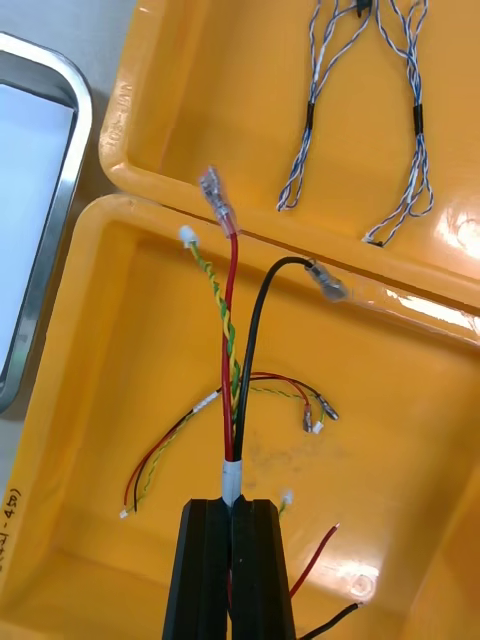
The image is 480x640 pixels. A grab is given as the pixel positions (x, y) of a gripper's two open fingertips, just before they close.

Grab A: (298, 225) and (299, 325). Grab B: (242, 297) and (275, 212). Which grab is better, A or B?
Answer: A

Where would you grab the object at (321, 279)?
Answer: [[291, 304], [310, 241]]

